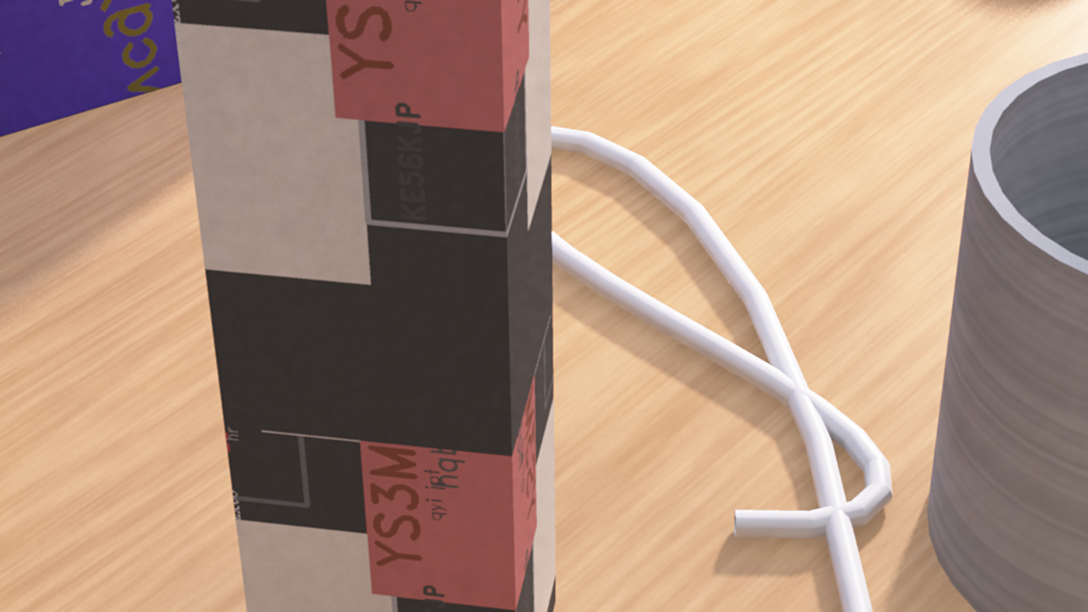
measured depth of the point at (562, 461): 0.449 meters
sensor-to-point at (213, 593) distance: 0.422 meters
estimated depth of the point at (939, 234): 0.508 meters
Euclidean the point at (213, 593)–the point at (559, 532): 0.065 meters
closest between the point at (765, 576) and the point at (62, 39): The point at (765, 576)
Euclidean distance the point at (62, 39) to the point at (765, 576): 0.218 meters
